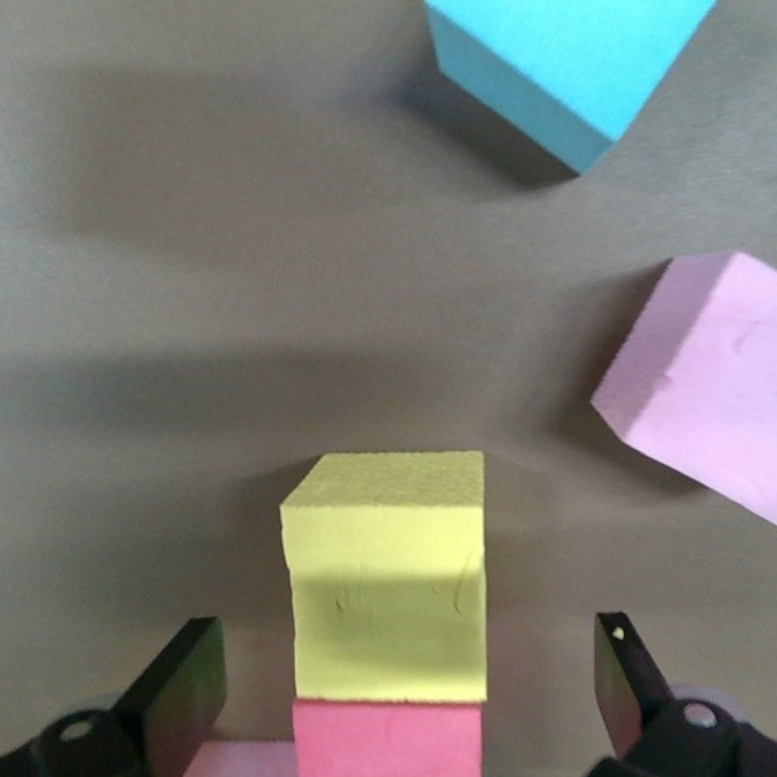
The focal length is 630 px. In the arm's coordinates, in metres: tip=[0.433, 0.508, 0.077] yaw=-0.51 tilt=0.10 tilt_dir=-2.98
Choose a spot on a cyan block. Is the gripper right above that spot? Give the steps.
Cyan block: pixel (567, 69)
Spot straight below the gripper: (420, 589)
Gap right in the image ≈ 0.040 m
Gap up in the image ≈ 0.139 m
Image right, in the arm's axes = (cos(yaw), sin(yaw)) = (cos(-0.51), sin(-0.51)) = (0.873, -0.488)
Image up, in the arm's axes = (-sin(yaw), cos(yaw)) = (0.488, 0.873)
Move = gap right * image right + gap up * image up = 0.040 * (0.873, -0.488) + 0.139 * (0.488, 0.873) = (0.103, 0.102) m
Target = tip + move = (0.433, 0.508) + (0.103, 0.102) = (0.536, 0.610) m
Distance to move = sqrt(0.103^2 + 0.102^2) = 0.145 m
Lined up (within 0.02 m)? 0.145 >= 0.02, so no
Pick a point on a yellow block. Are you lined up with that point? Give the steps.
Yellow block: pixel (381, 528)
Spot straight below the gripper: (420, 589)
Gap right in the image ≈ -0.010 m
Gap up in the image ≈ 0.018 m
Image right, in the arm's axes = (cos(yaw), sin(yaw)) = (cos(-0.51), sin(-0.51)) = (0.873, -0.488)
Image up, in the arm's axes = (-sin(yaw), cos(yaw)) = (0.488, 0.873)
Move = gap right * image right + gap up * image up = -0.010 * (0.873, -0.488) + 0.018 * (0.488, 0.873) = (0.000, 0.021) m
Target = tip + move = (0.433, 0.508) + (0.000, 0.021) = (0.433, 0.529) m
Distance to move = sqrt(0.000^2 + 0.021^2) = 0.021 m
Lined up (within 0.02 m)? 0.021 >= 0.02, so no
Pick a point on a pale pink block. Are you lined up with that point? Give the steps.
Pale pink block: pixel (748, 383)
Spot straight below the gripper: (420, 589)
Gap right in the image ≈ 0.090 m
Gap up in the image ≈ 0.060 m
Image right, in the arm's axes = (cos(yaw), sin(yaw)) = (cos(-0.51), sin(-0.51)) = (0.873, -0.488)
Image up, in the arm's axes = (-sin(yaw), cos(yaw)) = (0.488, 0.873)
Move = gap right * image right + gap up * image up = 0.090 * (0.873, -0.488) + 0.060 * (0.488, 0.873) = (0.108, 0.008) m
Target = tip + move = (0.433, 0.508) + (0.108, 0.008) = (0.541, 0.516) m
Distance to move = sqrt(0.108^2 + 0.008^2) = 0.108 m
Lined up (within 0.02 m)? 0.108 >= 0.02, so no
